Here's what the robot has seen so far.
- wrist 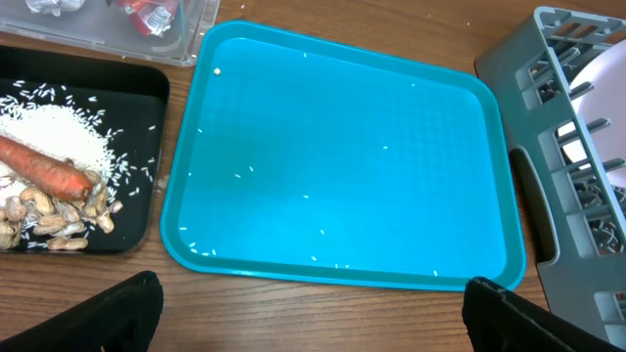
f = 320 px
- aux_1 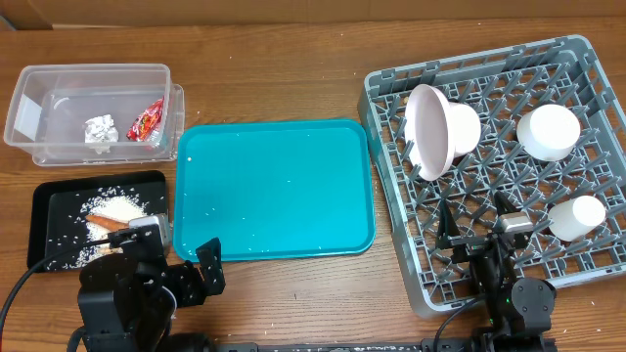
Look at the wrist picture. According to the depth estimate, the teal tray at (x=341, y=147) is 38.0 centimetres from the camera.
